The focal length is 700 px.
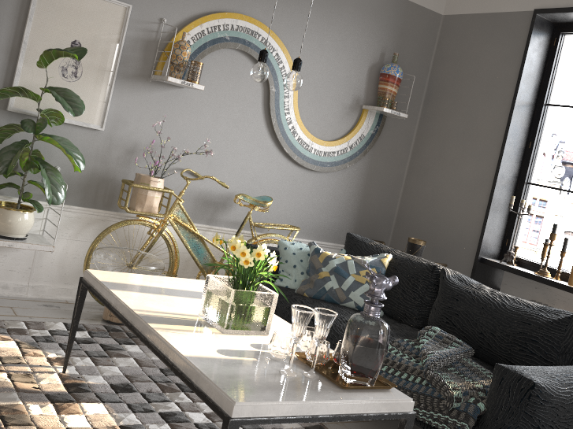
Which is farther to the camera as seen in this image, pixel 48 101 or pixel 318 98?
pixel 318 98

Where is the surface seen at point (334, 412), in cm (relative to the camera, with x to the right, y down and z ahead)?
(15, 61, 221)

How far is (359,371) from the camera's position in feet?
7.84

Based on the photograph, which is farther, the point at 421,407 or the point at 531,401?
the point at 421,407

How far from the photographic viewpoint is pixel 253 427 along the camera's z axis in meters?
3.12

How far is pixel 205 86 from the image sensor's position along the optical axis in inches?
185

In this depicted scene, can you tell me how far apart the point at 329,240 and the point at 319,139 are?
83 cm

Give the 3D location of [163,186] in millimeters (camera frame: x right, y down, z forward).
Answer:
(-777, -177, 4425)

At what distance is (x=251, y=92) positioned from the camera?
4.88 meters

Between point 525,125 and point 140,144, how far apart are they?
2.74m

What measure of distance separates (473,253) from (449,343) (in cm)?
184

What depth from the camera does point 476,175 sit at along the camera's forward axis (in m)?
5.18

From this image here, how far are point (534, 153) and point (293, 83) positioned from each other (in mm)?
2930

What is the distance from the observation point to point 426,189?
5.59m

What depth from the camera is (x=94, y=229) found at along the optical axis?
4484 mm

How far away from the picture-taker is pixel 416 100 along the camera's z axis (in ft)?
18.8

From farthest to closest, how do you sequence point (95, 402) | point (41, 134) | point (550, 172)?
1. point (550, 172)
2. point (41, 134)
3. point (95, 402)

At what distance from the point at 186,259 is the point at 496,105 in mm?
2528

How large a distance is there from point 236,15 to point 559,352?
9.55 ft

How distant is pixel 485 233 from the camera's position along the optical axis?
5.02 m

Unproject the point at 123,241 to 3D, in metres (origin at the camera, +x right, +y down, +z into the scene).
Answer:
(-1.07, 0.17, 4.61)

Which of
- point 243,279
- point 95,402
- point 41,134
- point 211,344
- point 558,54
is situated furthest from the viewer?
point 558,54
